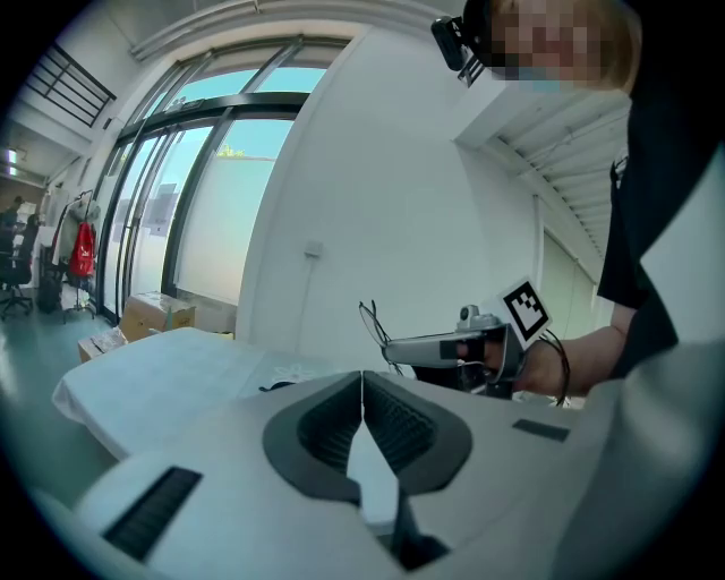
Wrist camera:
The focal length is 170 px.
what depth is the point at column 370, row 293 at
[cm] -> 98.5 cm
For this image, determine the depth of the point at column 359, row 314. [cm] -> 98.3 cm
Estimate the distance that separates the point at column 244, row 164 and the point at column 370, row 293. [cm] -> 152.5 cm
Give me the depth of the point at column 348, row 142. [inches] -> 35.9 in
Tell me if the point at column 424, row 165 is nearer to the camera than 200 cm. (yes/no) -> yes
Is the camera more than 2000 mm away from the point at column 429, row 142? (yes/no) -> no
